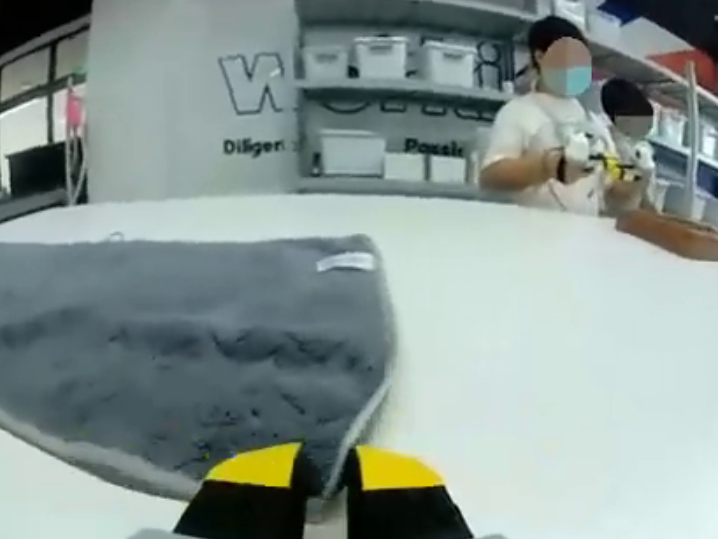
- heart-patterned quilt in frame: false
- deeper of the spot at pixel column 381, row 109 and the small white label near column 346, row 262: the spot at pixel column 381, row 109
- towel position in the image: column 136, row 341
